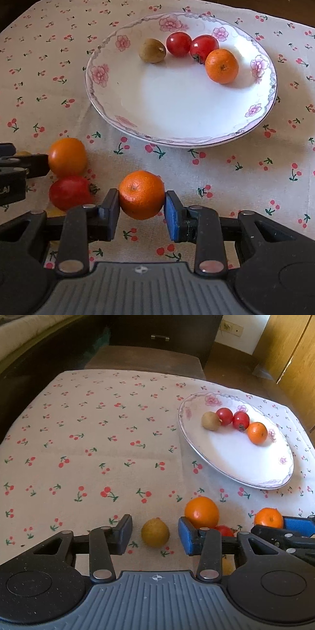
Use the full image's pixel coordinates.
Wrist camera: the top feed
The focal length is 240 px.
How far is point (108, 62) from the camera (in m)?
0.245
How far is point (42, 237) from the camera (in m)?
0.077
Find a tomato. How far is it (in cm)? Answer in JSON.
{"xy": [71, 192], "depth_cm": 17.5}
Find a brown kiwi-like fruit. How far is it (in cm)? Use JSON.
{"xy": [152, 50], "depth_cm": 24.1}
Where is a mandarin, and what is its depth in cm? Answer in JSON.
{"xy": [222, 66], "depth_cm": 21.2}
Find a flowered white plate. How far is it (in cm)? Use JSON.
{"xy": [170, 109], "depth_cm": 22.4}
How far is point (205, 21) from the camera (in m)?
0.254
